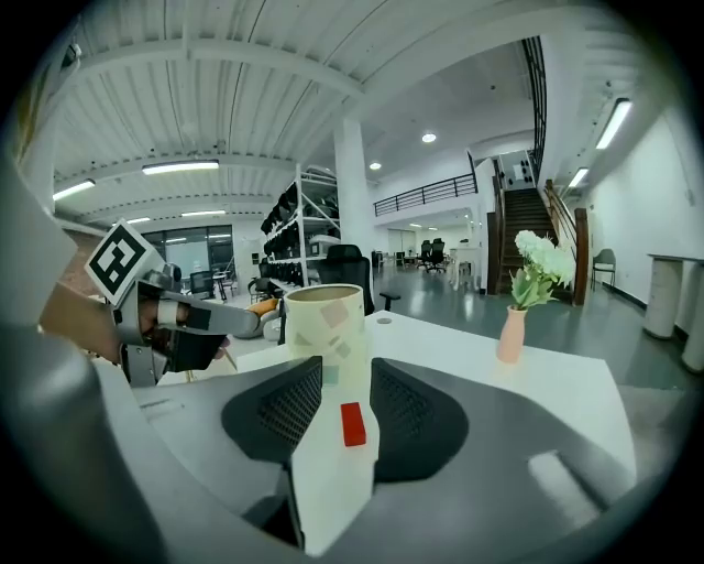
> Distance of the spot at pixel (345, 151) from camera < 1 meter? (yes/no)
no
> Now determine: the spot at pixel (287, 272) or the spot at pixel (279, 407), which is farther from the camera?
the spot at pixel (287, 272)
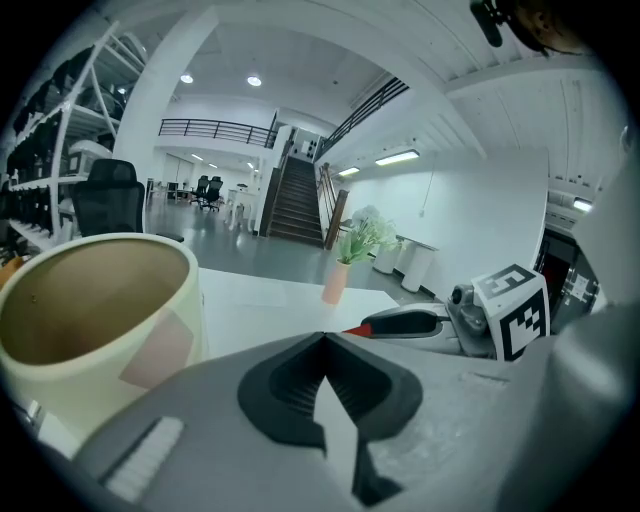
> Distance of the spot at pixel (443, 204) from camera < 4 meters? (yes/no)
yes
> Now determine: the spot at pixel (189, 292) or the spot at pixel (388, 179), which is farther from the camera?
the spot at pixel (388, 179)
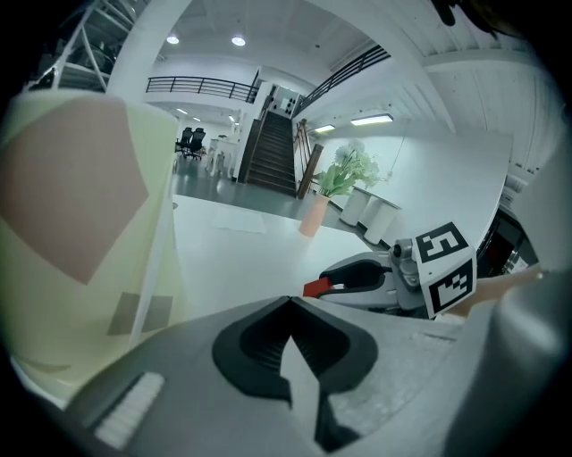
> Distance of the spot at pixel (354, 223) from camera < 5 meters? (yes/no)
yes
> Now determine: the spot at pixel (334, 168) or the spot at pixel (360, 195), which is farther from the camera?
the spot at pixel (360, 195)
